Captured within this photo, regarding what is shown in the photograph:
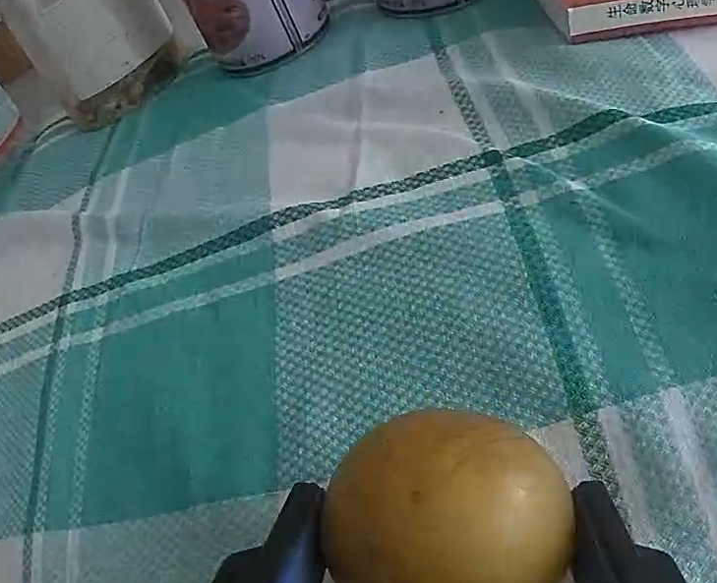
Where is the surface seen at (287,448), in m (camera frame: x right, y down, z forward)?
(-0.019, 0.041, 0.155)

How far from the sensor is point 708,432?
0.118 metres

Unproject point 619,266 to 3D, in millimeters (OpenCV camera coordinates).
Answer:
(69, -7, 152)

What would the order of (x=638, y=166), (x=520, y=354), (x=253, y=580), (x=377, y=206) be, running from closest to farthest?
(x=253, y=580) → (x=520, y=354) → (x=638, y=166) → (x=377, y=206)

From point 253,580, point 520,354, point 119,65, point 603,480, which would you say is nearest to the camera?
point 253,580

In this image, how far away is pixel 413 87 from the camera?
0.231m

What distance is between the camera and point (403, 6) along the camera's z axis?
0.872ft

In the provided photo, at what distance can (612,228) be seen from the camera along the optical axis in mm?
160

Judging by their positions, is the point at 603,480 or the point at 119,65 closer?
the point at 603,480

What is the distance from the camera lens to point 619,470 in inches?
4.75

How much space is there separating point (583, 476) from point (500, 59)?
167mm

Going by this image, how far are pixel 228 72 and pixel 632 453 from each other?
262mm

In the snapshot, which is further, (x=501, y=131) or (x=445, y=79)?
(x=445, y=79)

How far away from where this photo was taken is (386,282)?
6.93 inches

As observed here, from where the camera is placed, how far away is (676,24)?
0.658 ft

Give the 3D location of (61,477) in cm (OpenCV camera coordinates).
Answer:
(-10.0, 5.8, 17.7)

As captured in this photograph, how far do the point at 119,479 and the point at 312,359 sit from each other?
0.071m

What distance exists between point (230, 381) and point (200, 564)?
0.177 ft

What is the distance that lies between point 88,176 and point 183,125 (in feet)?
0.188

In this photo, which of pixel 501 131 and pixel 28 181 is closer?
pixel 501 131

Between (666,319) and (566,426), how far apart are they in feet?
0.127

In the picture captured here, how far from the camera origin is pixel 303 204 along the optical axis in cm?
20.8

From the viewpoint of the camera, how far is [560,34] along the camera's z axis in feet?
0.723
